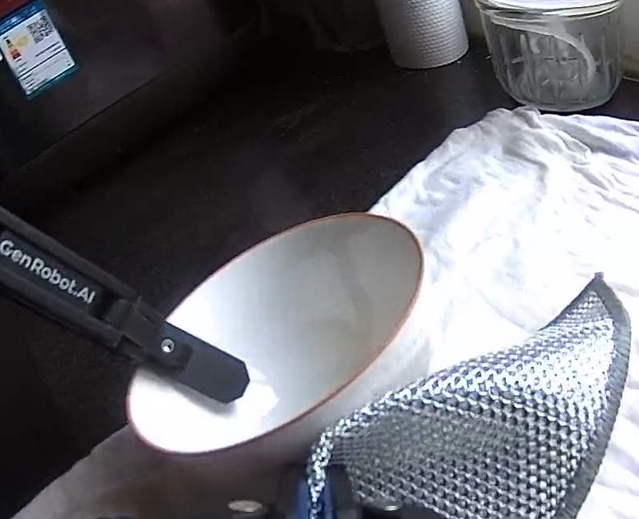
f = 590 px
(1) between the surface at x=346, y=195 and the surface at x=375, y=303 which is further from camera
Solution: The surface at x=346, y=195
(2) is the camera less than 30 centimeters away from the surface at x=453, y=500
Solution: Yes
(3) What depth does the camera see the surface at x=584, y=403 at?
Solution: Around 13.0 centimeters
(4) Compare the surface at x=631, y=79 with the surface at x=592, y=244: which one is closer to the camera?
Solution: The surface at x=592, y=244
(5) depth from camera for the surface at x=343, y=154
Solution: Around 39.0 centimeters
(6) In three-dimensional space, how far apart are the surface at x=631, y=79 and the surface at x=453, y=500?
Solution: Around 35.3 centimeters
